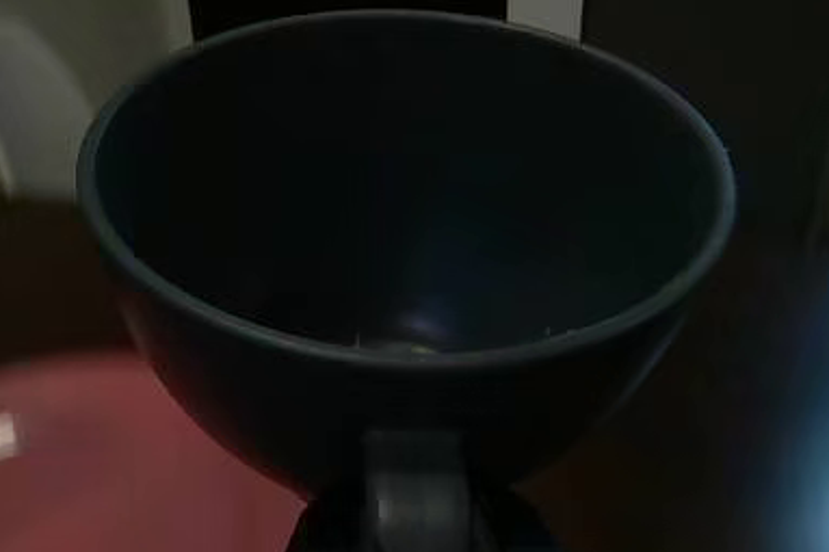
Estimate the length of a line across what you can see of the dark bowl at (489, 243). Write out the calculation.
Physical size ≈ 7.4 cm
Endpoints: (113, 264), (727, 230)
Size in pixels = sqrt((727 - 113)^2 + (264 - 230)^2) = 615 px
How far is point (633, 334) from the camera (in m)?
0.10
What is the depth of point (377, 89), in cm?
15.3
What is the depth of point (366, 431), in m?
0.10
